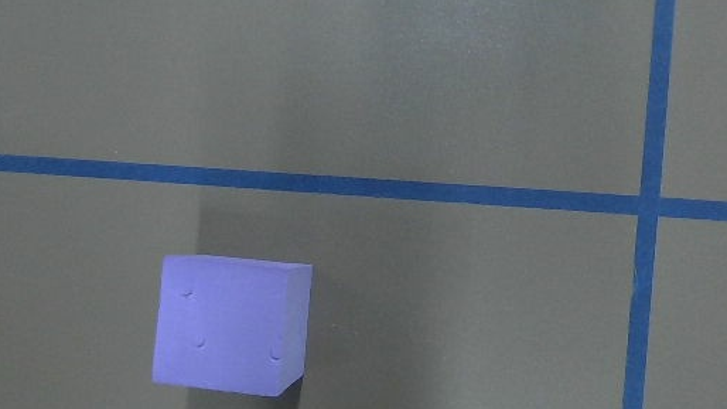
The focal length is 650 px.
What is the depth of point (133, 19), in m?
0.373
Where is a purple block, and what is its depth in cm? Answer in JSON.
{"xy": [229, 326], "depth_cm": 30.2}
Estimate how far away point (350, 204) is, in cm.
35.6
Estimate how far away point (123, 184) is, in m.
0.373
